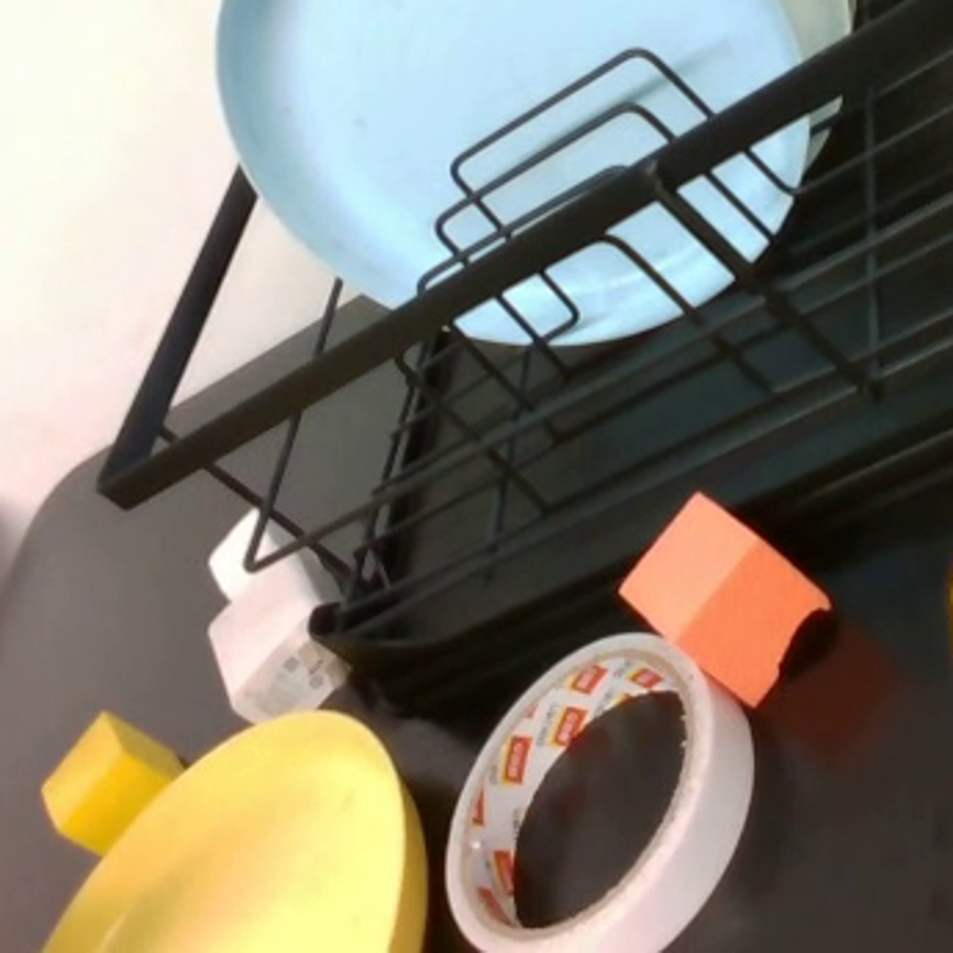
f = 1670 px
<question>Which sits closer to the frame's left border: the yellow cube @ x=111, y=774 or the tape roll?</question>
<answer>the yellow cube</answer>
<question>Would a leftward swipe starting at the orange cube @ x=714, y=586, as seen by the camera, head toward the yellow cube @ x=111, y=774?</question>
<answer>yes</answer>
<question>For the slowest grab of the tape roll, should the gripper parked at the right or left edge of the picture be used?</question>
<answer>left</answer>
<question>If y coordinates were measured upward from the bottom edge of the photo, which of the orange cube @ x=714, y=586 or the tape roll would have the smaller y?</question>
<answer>the tape roll</answer>
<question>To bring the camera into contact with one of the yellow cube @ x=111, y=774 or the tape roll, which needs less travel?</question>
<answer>the tape roll</answer>
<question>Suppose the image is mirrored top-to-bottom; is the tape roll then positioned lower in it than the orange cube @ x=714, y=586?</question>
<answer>no</answer>
